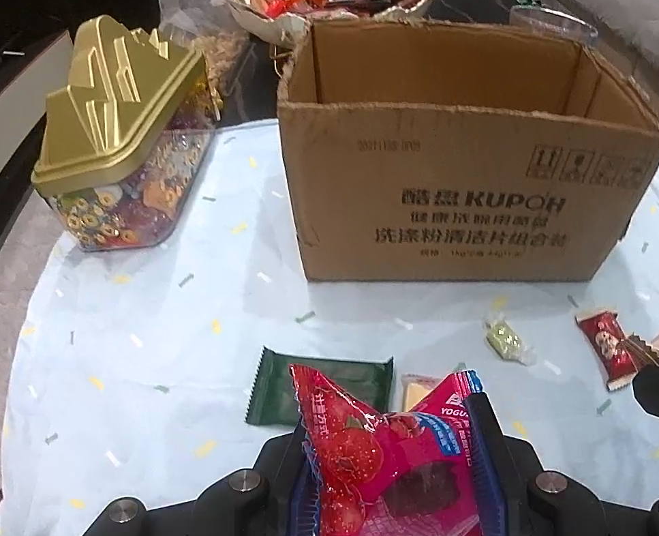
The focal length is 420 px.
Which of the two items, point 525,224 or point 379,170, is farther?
point 525,224

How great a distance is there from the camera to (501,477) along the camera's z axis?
0.242 ft

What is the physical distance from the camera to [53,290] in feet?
1.128

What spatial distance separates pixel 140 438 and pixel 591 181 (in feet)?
1.115

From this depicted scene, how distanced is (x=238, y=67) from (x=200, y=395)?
503 millimetres

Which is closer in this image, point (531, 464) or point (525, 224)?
point (531, 464)

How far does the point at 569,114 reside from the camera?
313 mm

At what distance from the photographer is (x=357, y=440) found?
0.279ft

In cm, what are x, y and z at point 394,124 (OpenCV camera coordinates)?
(3.1, -7.3, 20.2)

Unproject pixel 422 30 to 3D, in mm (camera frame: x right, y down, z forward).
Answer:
(65, -189, 287)

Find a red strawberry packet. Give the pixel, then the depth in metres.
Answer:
[382,475], 0.082 metres

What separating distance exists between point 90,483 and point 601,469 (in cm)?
35.2

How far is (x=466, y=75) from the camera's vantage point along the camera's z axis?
312 millimetres

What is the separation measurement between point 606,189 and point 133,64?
0.386 m

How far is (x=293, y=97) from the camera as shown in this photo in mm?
237

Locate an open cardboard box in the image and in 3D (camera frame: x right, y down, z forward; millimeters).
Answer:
(471, 161), at (76, -59, 215)

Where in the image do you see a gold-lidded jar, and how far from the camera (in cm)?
[123, 141], 29.3 cm

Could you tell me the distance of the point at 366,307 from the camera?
0.303 metres

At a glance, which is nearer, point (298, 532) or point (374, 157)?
point (298, 532)

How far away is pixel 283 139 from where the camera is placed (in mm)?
217
